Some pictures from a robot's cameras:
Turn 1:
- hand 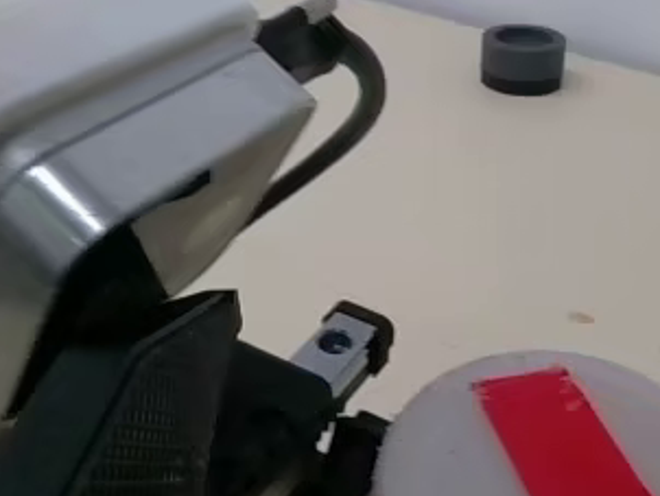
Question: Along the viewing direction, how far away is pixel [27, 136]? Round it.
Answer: approximately 9 centimetres

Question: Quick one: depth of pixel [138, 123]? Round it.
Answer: approximately 10 centimetres

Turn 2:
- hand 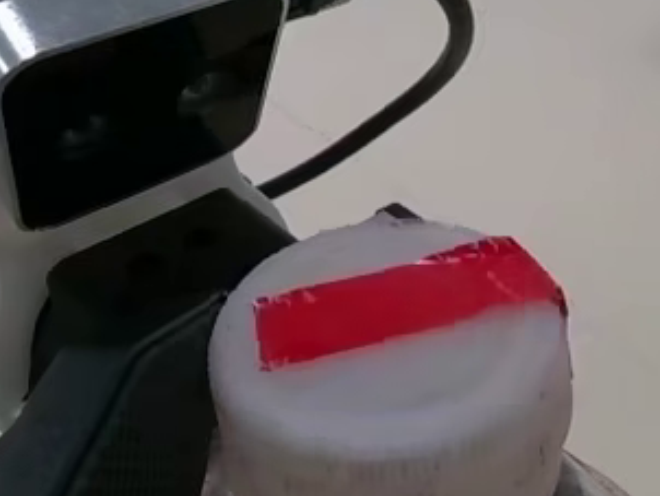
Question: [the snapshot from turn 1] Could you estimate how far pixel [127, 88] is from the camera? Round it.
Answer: approximately 10 centimetres

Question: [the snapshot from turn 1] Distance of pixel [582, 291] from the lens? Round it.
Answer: approximately 42 centimetres

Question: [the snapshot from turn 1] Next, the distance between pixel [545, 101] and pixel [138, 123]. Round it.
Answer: approximately 58 centimetres

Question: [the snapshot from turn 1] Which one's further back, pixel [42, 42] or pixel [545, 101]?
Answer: pixel [545, 101]

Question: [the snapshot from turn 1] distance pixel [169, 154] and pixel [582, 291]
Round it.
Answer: approximately 36 centimetres

